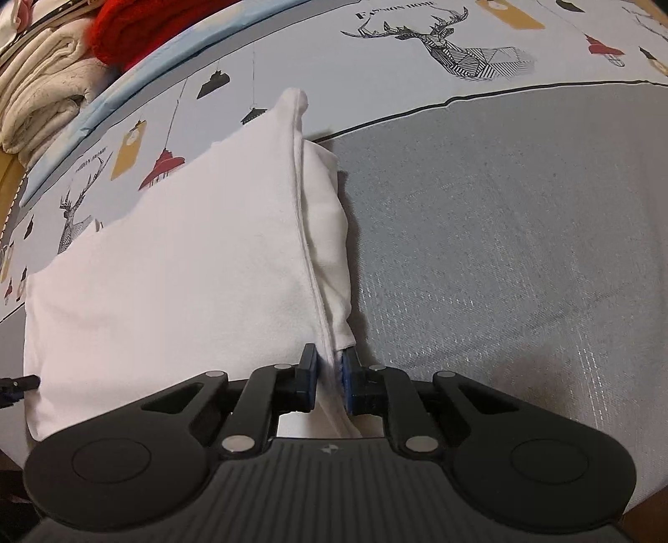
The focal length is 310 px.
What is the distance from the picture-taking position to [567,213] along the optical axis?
16.8 cm

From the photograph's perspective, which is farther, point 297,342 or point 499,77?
point 499,77

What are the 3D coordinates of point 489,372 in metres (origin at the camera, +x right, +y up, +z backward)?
(0.090, -0.053, -0.157)

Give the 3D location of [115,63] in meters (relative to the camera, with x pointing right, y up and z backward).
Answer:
(-0.583, 0.585, -0.534)

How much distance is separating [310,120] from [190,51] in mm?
447

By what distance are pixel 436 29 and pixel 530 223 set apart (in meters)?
0.287

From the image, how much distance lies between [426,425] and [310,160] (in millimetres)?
160

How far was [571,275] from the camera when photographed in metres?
0.156

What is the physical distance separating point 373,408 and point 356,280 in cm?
11.8

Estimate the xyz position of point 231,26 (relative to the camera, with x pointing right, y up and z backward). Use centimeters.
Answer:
(-19.2, 49.0, -43.2)

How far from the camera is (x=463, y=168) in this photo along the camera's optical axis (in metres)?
0.204

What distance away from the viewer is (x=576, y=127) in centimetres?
18.3

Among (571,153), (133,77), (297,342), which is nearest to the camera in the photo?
(297,342)

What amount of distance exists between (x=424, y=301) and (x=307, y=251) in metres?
0.078

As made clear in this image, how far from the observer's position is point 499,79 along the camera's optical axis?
8.75 inches

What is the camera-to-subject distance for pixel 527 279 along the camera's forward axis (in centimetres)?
16.6

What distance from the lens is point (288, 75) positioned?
1.030ft

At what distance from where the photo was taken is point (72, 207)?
1.325 feet

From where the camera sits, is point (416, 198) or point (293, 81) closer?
point (416, 198)

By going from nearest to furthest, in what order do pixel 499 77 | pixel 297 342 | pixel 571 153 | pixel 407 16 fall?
pixel 297 342
pixel 571 153
pixel 499 77
pixel 407 16

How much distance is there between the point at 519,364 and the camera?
15.2cm

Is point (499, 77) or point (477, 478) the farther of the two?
point (499, 77)

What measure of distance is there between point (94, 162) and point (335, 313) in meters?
0.582
